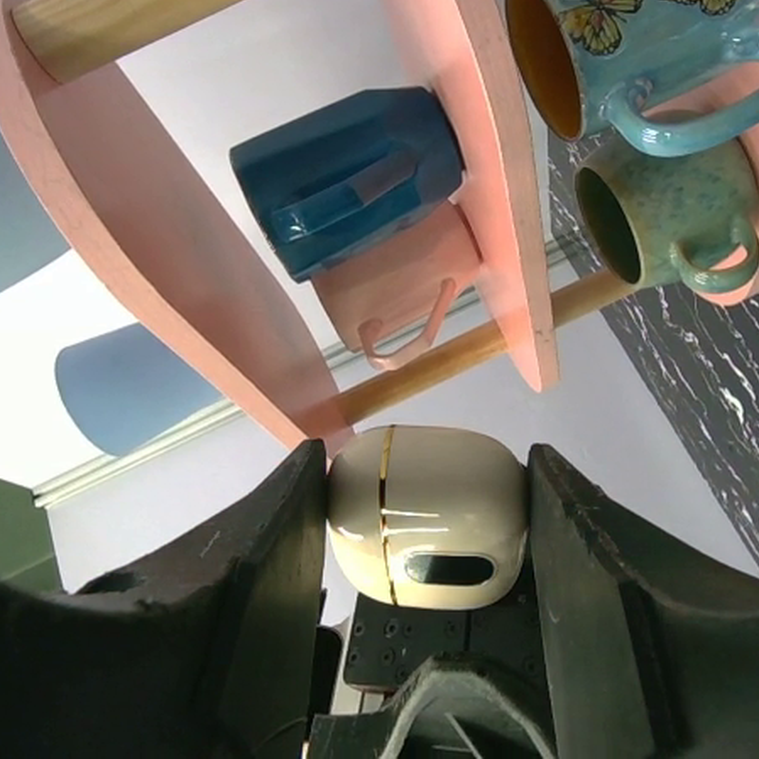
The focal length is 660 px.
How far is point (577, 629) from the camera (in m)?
0.091
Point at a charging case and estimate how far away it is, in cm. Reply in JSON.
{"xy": [428, 501], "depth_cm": 13.2}
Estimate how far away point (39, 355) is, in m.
0.800
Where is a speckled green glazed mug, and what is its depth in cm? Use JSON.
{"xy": [665, 218], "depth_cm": 38.9}
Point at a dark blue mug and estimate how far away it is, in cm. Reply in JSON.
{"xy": [360, 168], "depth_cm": 33.5}
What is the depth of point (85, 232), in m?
0.243
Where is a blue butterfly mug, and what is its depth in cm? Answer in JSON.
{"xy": [621, 31], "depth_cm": 28.7}
